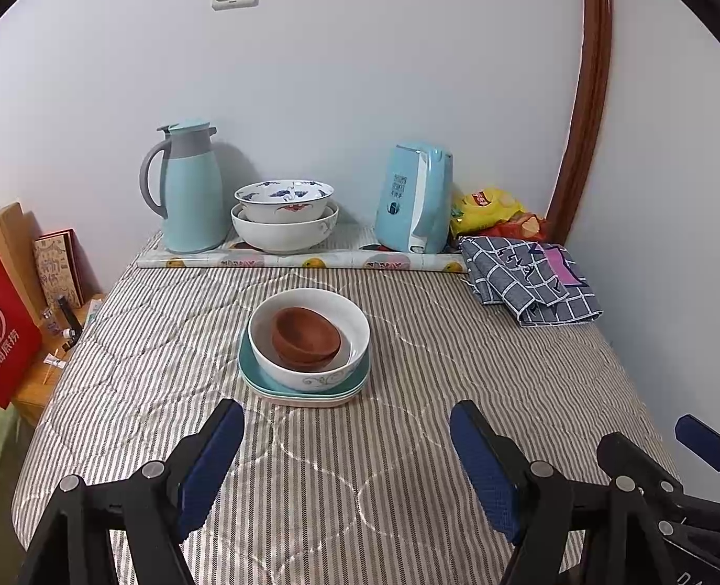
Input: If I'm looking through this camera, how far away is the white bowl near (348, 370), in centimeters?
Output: 30 centimeters.
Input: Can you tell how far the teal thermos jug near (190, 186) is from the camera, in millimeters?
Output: I'd estimate 477 millimeters.
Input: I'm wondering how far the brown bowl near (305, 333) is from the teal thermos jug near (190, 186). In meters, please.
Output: Best guess: 0.36 meters.
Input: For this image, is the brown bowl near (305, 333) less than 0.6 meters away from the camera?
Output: yes
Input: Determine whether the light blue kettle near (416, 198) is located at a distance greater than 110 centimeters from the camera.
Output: no
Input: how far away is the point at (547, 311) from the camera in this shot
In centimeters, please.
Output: I'd estimate 51 centimeters.
